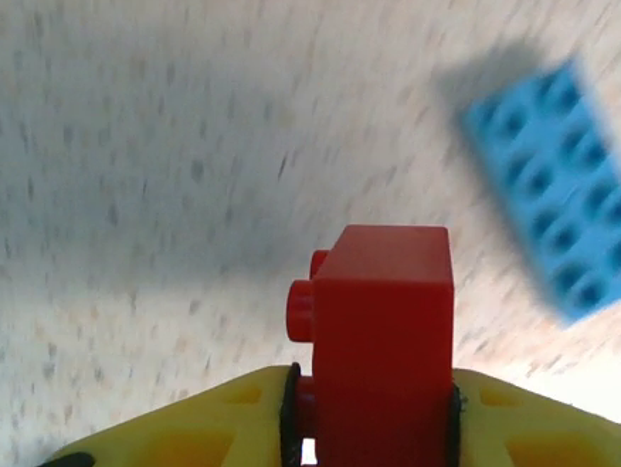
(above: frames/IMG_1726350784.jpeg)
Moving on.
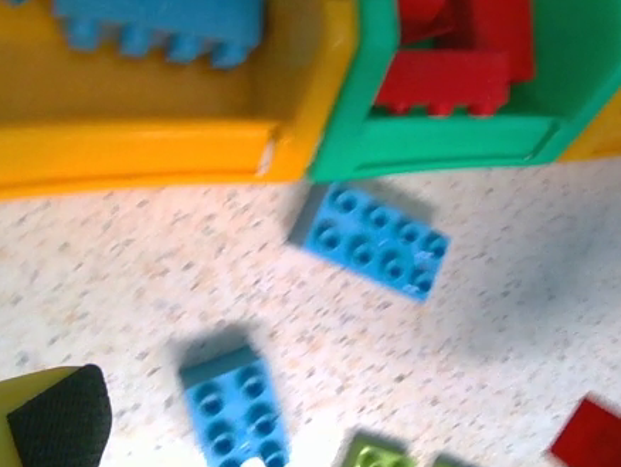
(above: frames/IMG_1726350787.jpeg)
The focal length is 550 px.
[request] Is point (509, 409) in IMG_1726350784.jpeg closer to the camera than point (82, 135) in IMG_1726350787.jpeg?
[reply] yes
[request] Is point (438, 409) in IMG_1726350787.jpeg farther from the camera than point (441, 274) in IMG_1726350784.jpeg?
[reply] yes
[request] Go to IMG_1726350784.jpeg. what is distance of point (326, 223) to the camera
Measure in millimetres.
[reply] roughly 162 mm
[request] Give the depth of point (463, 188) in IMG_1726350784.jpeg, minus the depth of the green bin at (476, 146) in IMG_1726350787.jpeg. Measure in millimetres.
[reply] -62 mm
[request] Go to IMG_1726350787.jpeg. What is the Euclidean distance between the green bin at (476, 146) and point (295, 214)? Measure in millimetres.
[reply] roughly 81 mm
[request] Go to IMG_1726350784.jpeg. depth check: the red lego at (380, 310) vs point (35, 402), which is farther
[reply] point (35, 402)
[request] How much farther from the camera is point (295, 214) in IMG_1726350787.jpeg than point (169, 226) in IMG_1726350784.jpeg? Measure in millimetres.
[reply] 70 mm
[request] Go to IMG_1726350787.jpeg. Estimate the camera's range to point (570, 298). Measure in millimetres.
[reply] roughly 298 mm
